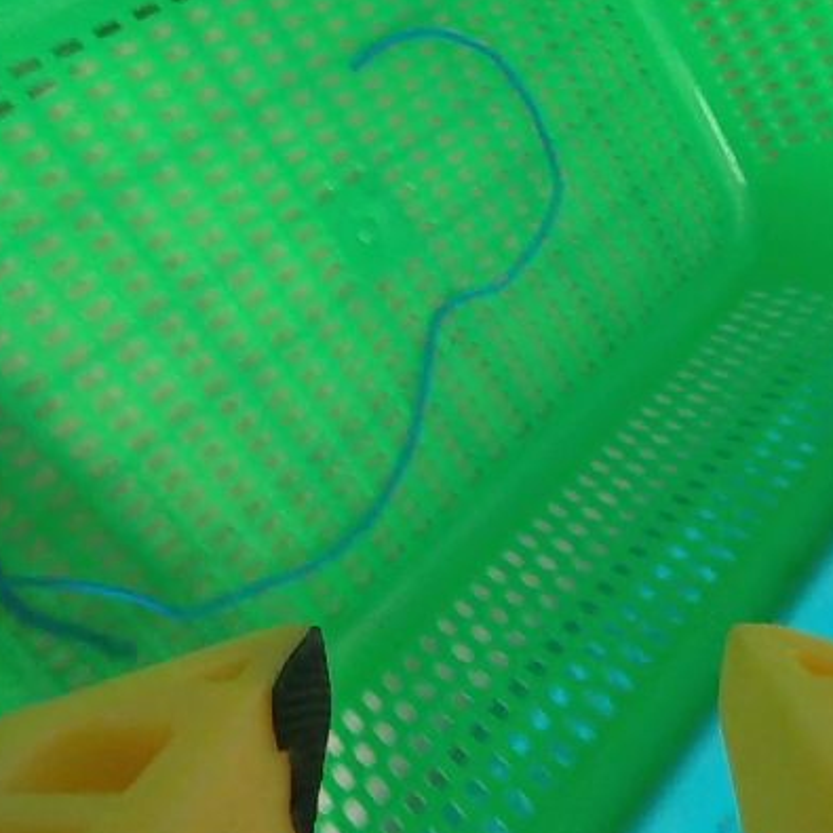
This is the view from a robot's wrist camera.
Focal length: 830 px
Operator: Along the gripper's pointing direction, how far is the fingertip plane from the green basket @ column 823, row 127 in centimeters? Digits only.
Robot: 24.7
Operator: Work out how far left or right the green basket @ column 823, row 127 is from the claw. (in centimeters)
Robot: 11.4 to the right
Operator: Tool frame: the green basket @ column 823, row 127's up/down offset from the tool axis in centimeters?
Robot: 1.6 up
